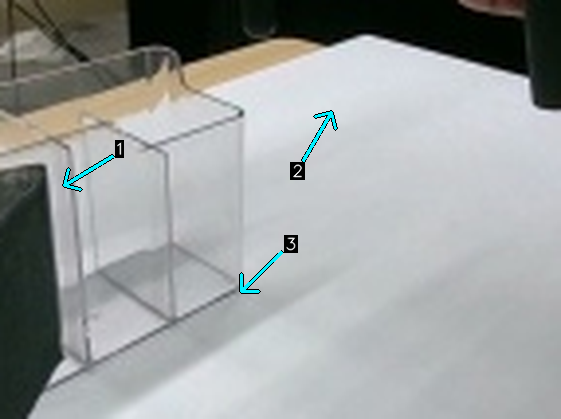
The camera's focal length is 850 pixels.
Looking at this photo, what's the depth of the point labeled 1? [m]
0.294 m
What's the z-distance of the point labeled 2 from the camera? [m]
0.587 m
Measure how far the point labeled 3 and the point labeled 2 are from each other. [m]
0.229 m
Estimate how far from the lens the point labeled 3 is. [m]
0.391 m
